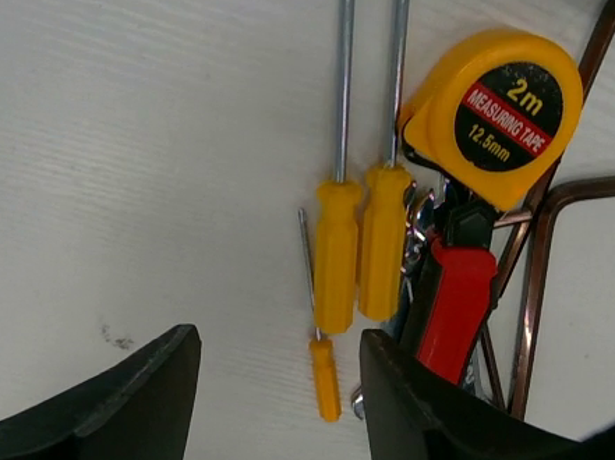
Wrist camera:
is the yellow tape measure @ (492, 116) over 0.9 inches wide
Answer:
yes
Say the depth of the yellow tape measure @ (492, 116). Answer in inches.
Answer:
7.5 inches
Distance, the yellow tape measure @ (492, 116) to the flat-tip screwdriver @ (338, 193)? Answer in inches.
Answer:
2.4 inches
